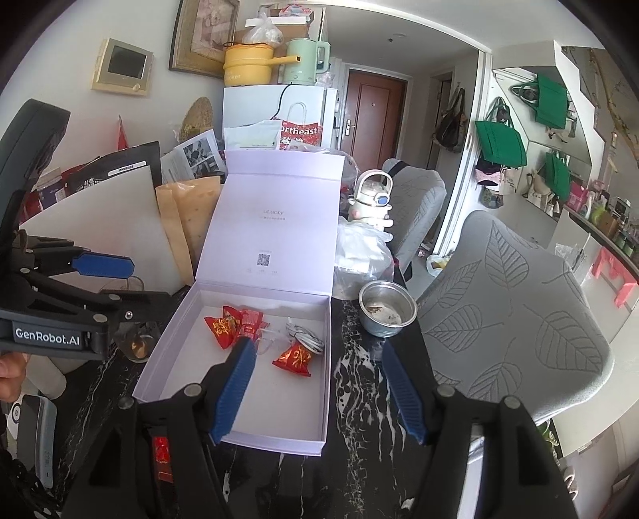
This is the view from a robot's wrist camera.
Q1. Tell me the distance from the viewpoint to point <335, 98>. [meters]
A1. 0.841 meters

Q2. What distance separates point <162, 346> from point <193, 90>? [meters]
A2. 0.985 meters

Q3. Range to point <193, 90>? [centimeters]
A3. 68.3 centimeters

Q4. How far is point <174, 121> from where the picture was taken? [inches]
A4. 25.5 inches

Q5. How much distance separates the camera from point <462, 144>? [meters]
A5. 1.532 meters

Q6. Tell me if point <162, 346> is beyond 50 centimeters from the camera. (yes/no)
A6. No

